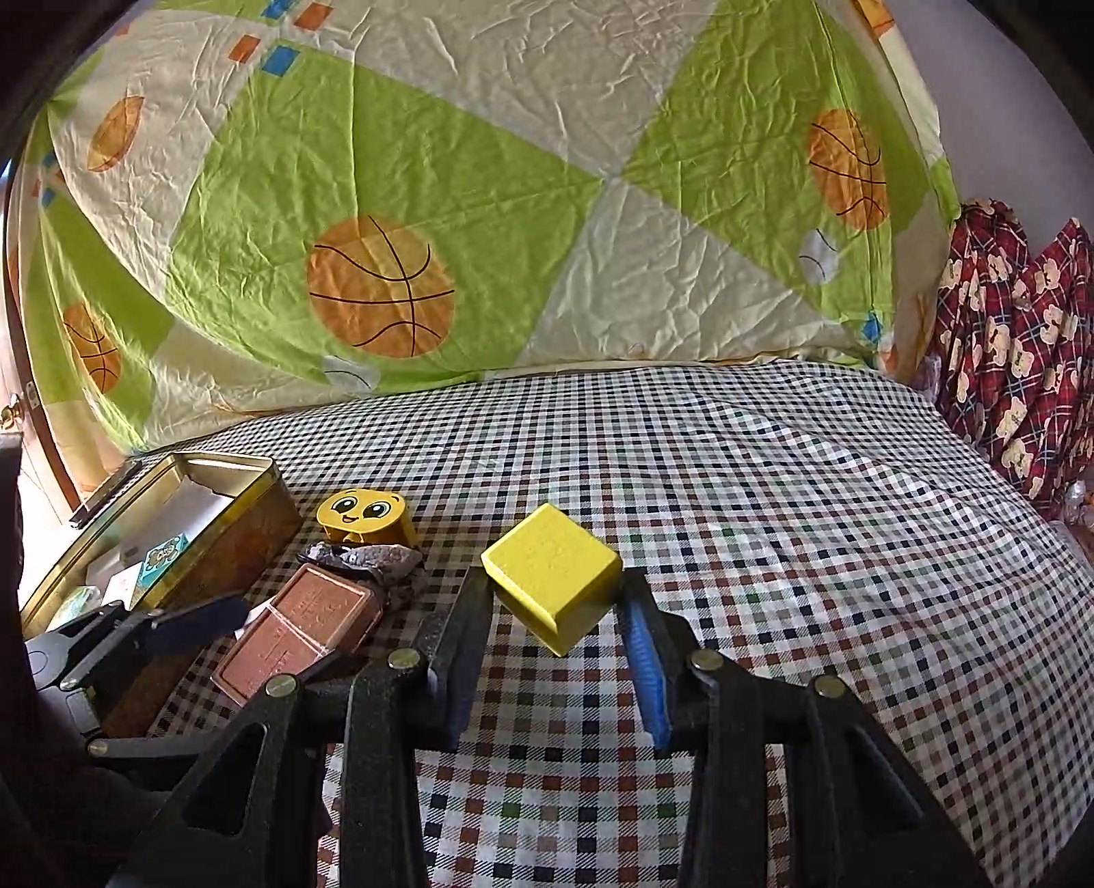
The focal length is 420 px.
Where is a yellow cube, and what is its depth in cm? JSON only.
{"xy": [556, 574], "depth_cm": 10.1}
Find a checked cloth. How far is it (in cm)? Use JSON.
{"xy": [803, 510], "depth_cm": 23.2}
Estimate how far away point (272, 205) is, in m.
0.292
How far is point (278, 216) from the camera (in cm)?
30.0
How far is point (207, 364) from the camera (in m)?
0.389
